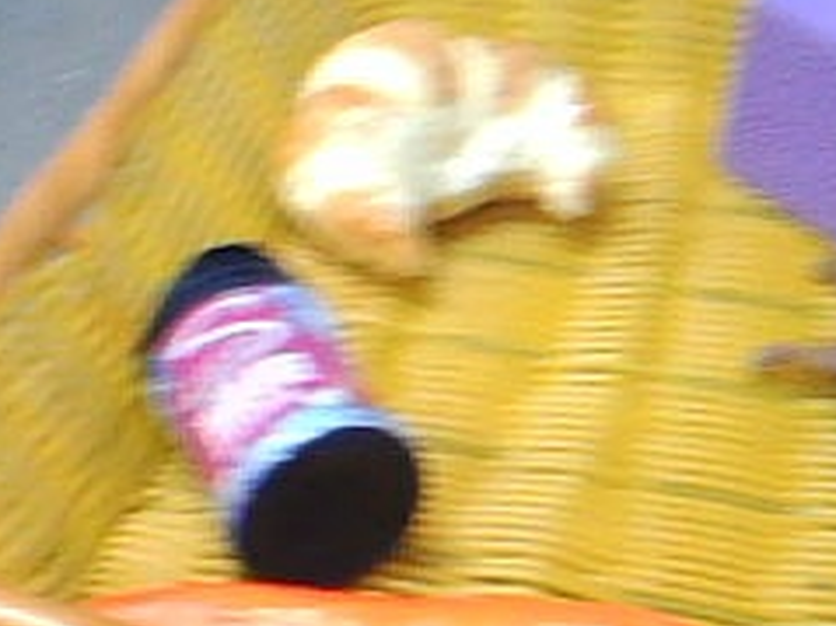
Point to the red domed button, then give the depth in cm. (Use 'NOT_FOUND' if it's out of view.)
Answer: NOT_FOUND
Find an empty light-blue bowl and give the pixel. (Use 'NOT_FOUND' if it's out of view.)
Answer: NOT_FOUND
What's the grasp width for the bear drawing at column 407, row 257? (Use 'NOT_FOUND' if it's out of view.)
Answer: NOT_FOUND
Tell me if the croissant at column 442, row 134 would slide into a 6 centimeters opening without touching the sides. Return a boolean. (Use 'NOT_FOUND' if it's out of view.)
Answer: False
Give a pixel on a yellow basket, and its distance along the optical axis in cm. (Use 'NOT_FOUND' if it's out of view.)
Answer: column 19, row 610, 29 centimeters
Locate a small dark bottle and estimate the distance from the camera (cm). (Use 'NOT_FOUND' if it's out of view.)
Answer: column 278, row 417, 37 centimeters
